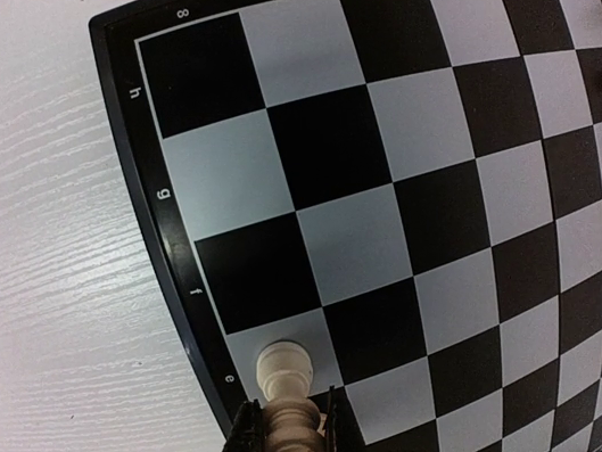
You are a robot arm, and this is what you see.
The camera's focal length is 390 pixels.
**Question:** Give the depth of the spot at (443, 340) relative to the camera. Give it in centimetres.
**Answer:** Approximately 13.0 centimetres.

**Question:** What's the spatial distance between the spot at (423, 338) and the spot at (114, 265) in centimetres?
**Answer:** Best guess: 11.1 centimetres.

**Question:** Under 30 centimetres from the camera, the spot at (423, 338)? Write 1 for yes and 0 for no.
**Answer:** 1

